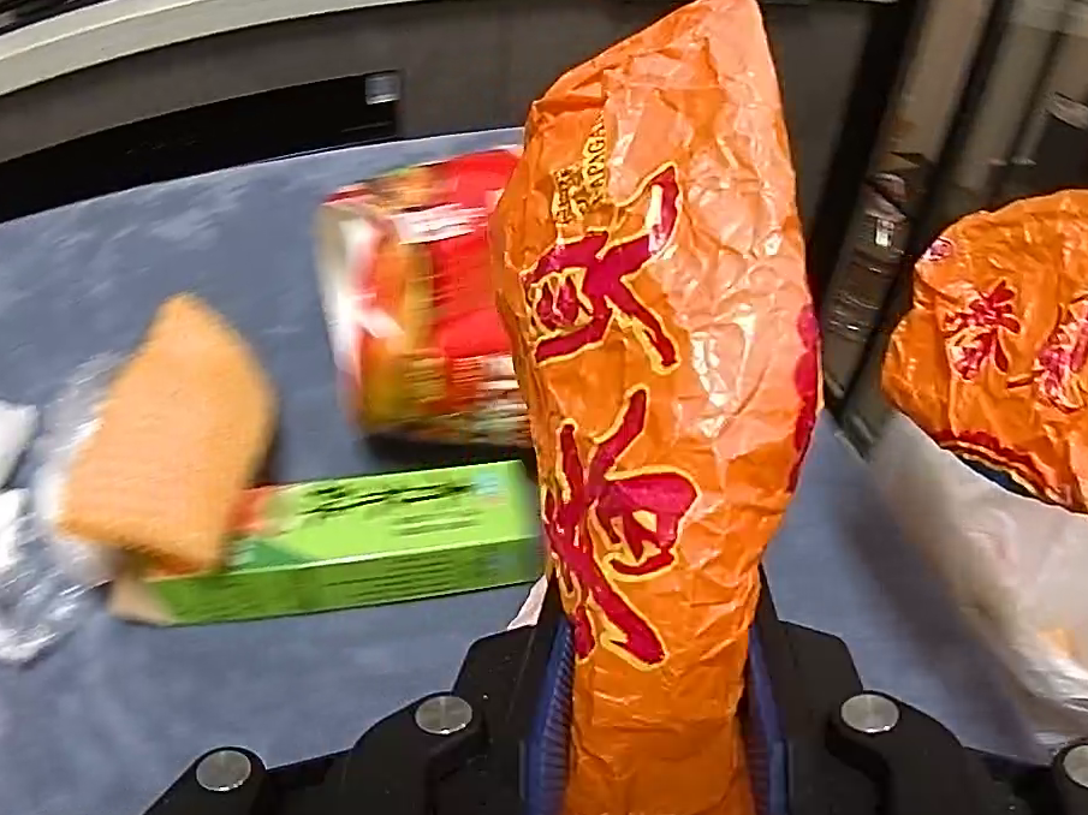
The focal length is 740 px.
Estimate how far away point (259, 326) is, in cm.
34.7
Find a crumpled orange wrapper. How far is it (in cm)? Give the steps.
Location: (664, 370)
Endpoints: (535, 452), (812, 434)
Span in pixels = sqrt((812 - 535)**2 + (452 - 434)**2) = 278 px
Real span ~ 3.8 cm
Distance from the camera = focal length * real span / span in pixels = 740 * 3.8 / 278 = 10.1 cm
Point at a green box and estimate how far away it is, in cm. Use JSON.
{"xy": [363, 545], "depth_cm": 24.3}
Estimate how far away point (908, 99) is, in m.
1.036
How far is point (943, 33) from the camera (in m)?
0.929
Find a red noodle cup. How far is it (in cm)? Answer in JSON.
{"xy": [423, 310], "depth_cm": 26.4}
